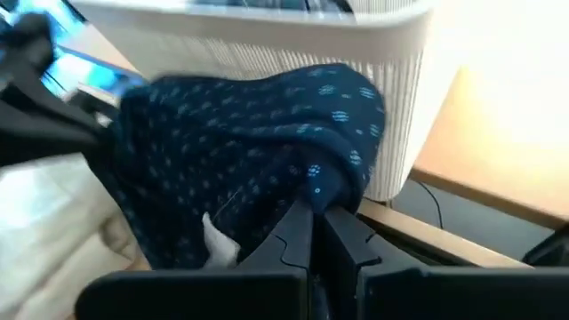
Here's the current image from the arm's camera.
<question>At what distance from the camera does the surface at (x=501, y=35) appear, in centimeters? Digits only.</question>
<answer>38.7</answer>
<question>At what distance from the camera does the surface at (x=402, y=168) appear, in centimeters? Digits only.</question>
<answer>23.4</answer>
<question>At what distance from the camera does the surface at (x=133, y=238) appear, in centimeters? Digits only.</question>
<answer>35.2</answer>
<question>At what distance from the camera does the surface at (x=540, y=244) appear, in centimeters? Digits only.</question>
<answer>25.4</answer>
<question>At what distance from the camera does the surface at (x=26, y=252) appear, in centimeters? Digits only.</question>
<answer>31.2</answer>
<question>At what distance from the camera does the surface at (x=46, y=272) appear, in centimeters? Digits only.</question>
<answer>30.3</answer>
